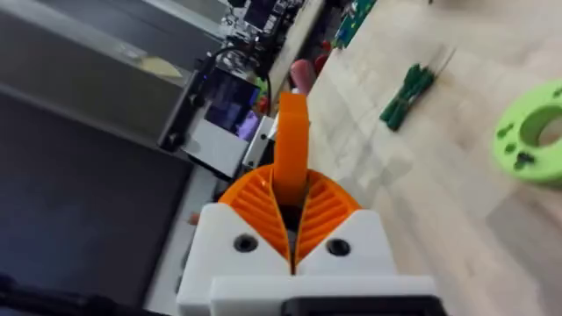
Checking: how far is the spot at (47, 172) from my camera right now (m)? 1.154
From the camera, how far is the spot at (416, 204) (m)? 0.375
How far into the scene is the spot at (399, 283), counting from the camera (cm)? 10.5
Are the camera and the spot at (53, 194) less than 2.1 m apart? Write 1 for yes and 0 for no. 1
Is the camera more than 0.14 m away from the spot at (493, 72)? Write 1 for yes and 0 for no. 1
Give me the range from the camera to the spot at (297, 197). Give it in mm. 177
